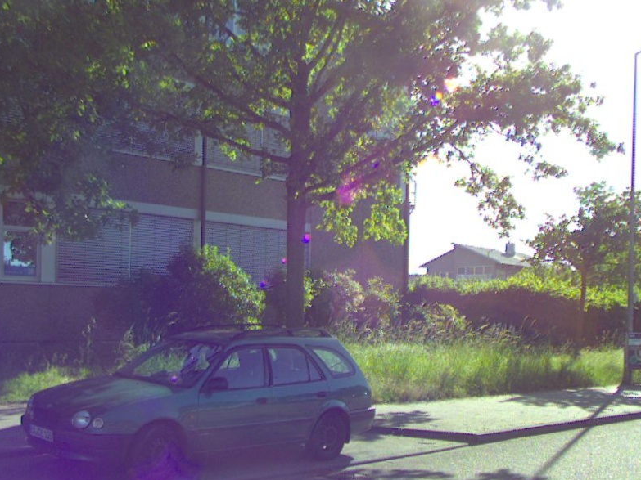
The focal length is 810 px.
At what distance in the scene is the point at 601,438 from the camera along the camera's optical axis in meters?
11.6

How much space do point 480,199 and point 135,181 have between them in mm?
9794

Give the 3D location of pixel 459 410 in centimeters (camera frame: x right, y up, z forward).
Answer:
(224, -268, 1347)

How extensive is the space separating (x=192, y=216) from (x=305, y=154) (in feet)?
32.0

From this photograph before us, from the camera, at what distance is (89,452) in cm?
714

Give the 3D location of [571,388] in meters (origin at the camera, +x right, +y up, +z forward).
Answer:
(5.33, -3.11, 18.15)

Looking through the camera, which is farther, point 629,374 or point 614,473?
point 629,374

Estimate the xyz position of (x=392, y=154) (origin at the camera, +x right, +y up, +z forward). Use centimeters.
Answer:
(143, 166, 1733)

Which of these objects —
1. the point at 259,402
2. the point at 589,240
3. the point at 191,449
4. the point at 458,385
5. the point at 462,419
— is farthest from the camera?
the point at 589,240

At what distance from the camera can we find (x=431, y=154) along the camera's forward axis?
62.4ft

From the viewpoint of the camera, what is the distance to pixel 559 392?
17.1 m

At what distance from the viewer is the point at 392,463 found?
30.3ft

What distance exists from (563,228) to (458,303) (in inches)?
257

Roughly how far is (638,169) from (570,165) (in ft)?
20.8

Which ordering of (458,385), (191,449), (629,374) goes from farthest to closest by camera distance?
(629,374) → (458,385) → (191,449)

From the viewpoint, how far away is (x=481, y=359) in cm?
1813

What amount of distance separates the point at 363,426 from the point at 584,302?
17.6 meters

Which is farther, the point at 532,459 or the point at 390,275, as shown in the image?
the point at 390,275

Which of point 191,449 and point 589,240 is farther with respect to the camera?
point 589,240

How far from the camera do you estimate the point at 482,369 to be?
17686 millimetres

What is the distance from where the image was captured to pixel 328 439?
926 centimetres

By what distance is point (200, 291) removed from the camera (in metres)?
18.3

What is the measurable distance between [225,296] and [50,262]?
6068 millimetres
